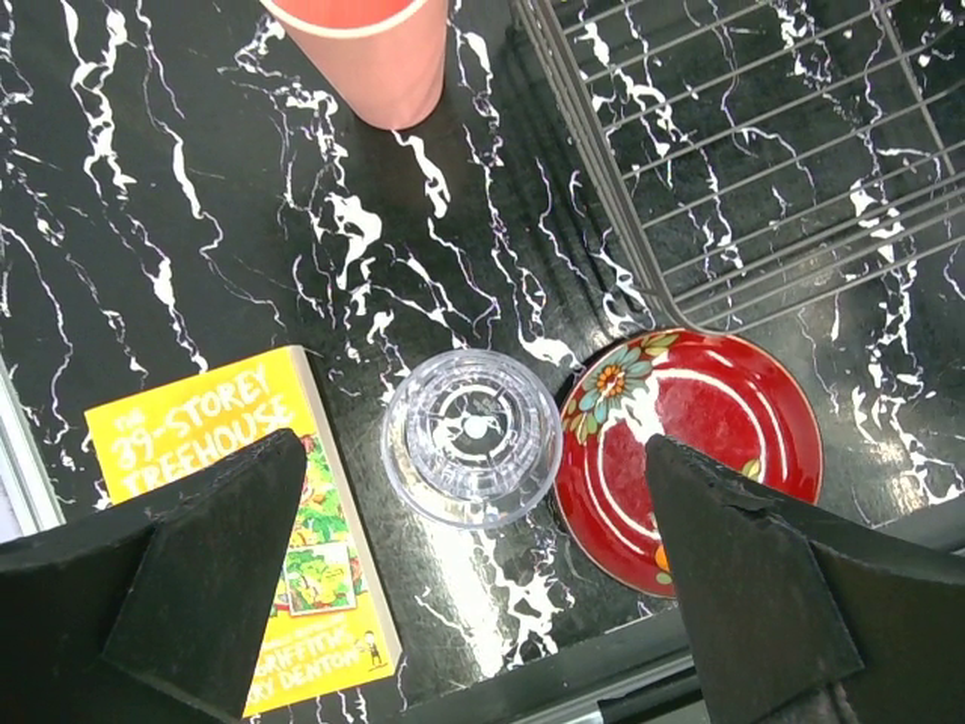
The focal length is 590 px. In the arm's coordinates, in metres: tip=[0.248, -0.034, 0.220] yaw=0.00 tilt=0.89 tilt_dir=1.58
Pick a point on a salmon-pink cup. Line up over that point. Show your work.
Salmon-pink cup: pixel (377, 49)
Where the gripper would land: (484, 408)
Gap right in the image ≈ -0.045 m
Gap up in the image ≈ 0.157 m
Image right, in the arm's axes = (cos(yaw), sin(yaw)) = (cos(0.00), sin(0.00)) = (1.000, 0.000)
Image up, in the arm's axes = (-sin(yaw), cos(yaw)) = (0.000, 1.000)
Move = gap right × image right + gap up × image up = -0.045 × (1.000, 0.000) + 0.157 × (0.000, 1.000) = (-0.045, 0.157) m
Target = tip + move = (0.248, -0.034) + (-0.045, 0.157) = (0.203, 0.123) m
Length of the move = √((-0.045)² + 0.157²) = 0.163 m
Lined up already (within 0.02 m)? 0.163 ≥ 0.02, so no
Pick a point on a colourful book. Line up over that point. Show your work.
Colourful book: pixel (329, 634)
Where the gripper would land: (484, 408)
Gap right in the image ≈ -0.088 m
Gap up in the image ≈ -0.129 m
Image right, in the arm's axes = (cos(yaw), sin(yaw)) = (cos(0.00), sin(0.00)) = (1.000, 0.000)
Image up, in the arm's axes = (-sin(yaw), cos(yaw)) = (0.000, 1.000)
Move = gap right × image right + gap up × image up = -0.088 × (1.000, 0.000) + (-0.129) × (0.000, 1.000) = (-0.088, -0.129) m
Target = tip + move = (0.248, -0.034) + (-0.088, -0.129) = (0.160, -0.163) m
Length of the move = √((-0.088)² + (-0.129)²) = 0.156 m
Lined up already (within 0.02 m)? 0.156 ≥ 0.02, so no
